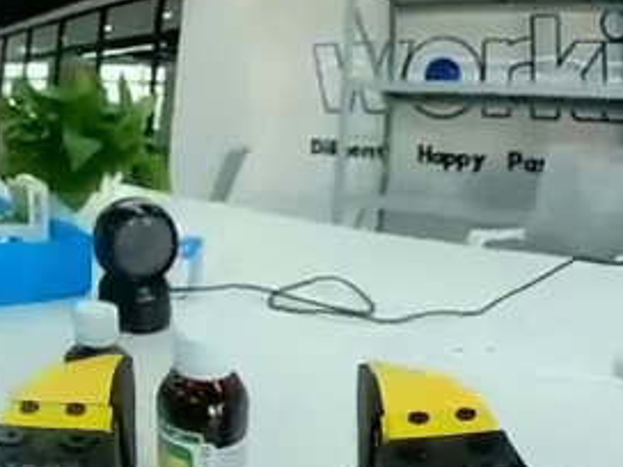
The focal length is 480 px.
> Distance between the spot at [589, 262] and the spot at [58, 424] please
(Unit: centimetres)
100.6 centimetres
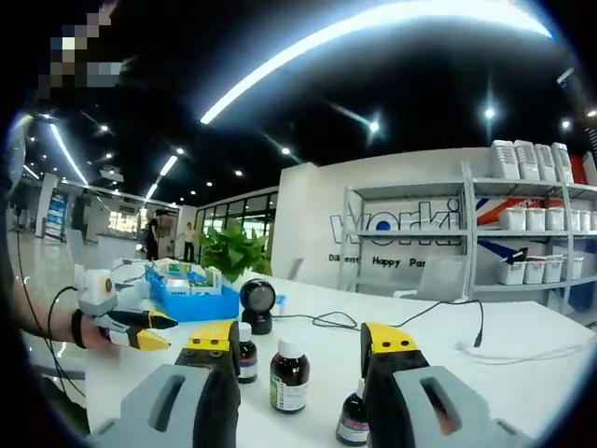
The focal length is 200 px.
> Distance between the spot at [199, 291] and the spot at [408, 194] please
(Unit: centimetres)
258.7 centimetres
